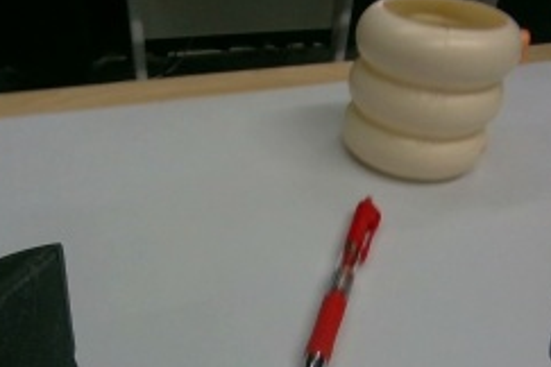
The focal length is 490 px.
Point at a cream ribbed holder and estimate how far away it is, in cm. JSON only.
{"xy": [441, 41], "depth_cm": 28.2}
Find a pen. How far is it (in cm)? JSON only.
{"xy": [366, 216], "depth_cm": 29.3}
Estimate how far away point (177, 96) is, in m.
0.47
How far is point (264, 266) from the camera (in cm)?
27.1
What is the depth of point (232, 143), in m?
0.37
